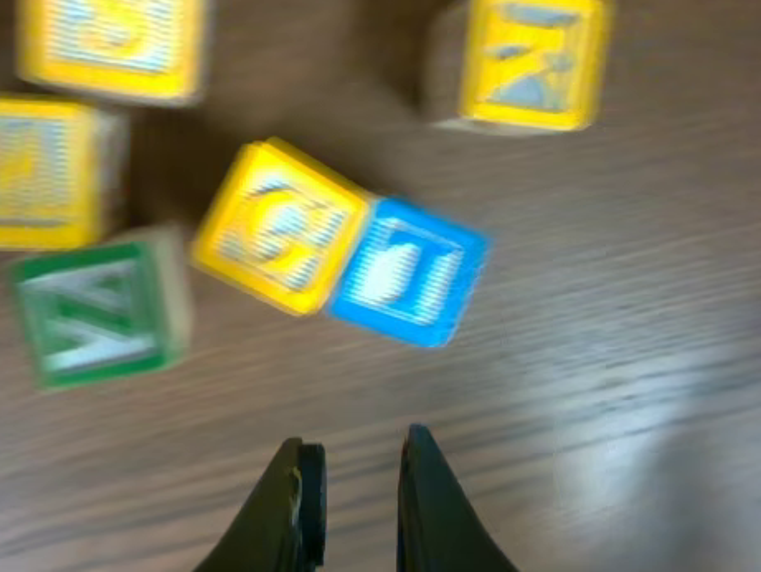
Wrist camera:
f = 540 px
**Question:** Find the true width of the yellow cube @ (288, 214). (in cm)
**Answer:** about 3.2 cm

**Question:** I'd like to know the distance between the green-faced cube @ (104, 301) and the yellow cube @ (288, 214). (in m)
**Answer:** about 0.045 m

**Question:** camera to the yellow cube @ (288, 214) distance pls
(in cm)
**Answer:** about 11.9 cm

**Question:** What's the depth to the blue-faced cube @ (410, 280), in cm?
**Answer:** about 12.8 cm

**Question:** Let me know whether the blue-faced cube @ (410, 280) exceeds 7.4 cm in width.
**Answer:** no

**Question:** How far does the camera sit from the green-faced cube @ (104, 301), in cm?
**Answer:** about 11.8 cm

